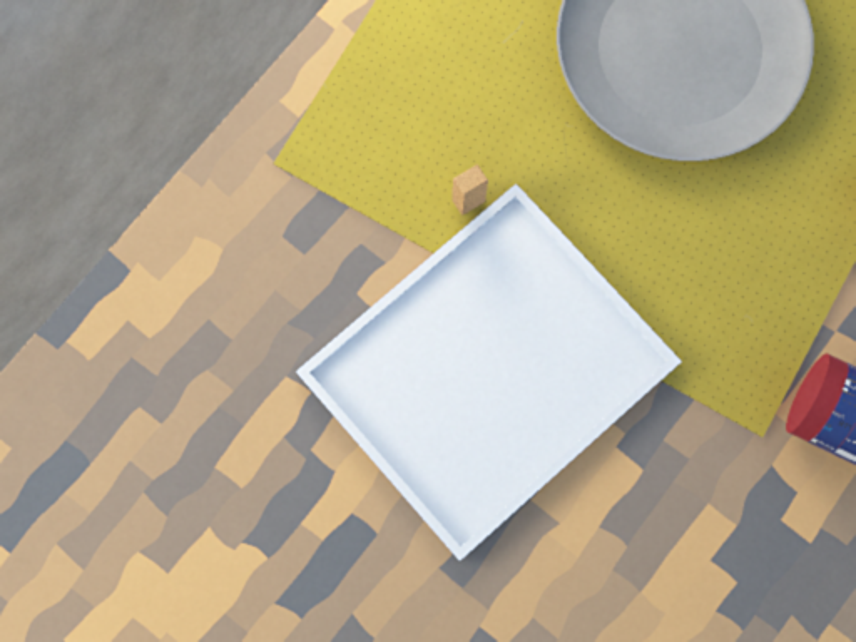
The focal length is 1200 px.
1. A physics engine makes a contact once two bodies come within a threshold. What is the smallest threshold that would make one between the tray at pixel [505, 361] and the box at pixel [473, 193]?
0.7 centimetres.
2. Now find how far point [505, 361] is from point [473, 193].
13.3 centimetres.
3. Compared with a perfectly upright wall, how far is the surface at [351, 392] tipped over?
90 deg.
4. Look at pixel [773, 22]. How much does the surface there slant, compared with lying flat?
18 deg.
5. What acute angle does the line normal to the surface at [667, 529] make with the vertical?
0 deg.
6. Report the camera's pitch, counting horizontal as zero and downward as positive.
79 deg.
